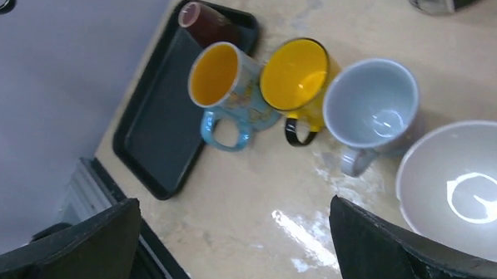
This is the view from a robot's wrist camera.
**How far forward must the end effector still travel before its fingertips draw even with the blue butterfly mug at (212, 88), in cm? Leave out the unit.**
27.9

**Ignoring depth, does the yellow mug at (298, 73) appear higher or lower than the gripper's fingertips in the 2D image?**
higher

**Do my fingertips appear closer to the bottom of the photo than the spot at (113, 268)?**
no

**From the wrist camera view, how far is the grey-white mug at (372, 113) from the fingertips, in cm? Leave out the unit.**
27.0

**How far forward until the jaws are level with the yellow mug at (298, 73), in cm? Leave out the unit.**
28.0

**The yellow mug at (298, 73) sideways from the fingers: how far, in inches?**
3.2 right

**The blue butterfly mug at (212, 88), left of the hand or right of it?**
left

